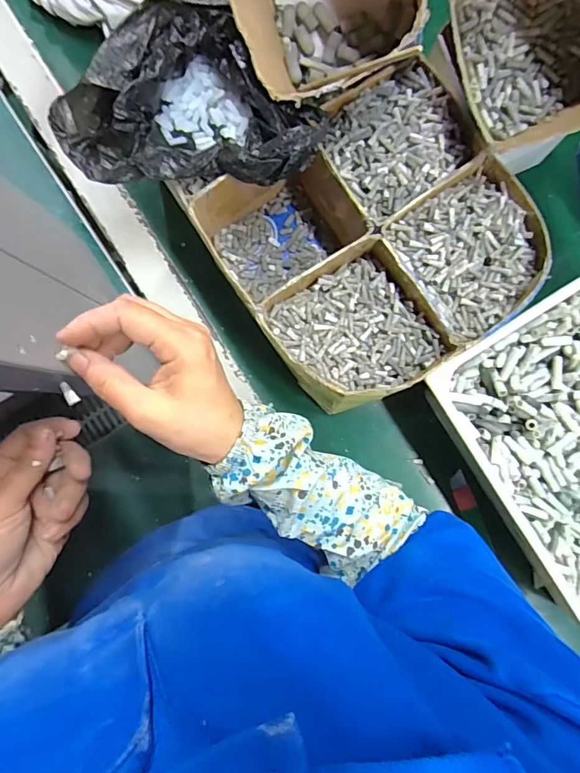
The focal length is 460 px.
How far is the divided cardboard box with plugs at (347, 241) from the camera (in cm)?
48.2
